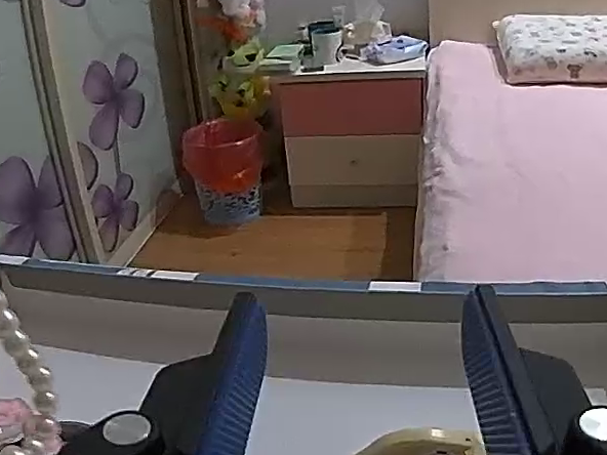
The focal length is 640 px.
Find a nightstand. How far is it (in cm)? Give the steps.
Location: (352, 118)
Edges: (348, 57), (351, 206)
Size in pixels = √((351 - 348)² + (206 - 57)²) = 149 px
Actual size ≈ 47.2 cm
Depth = focal length × actual size / size in pixels = 640 × 47.2 / 149 = 202.7 cm
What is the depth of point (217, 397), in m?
0.089
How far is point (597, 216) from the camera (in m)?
1.015
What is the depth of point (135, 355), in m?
0.287
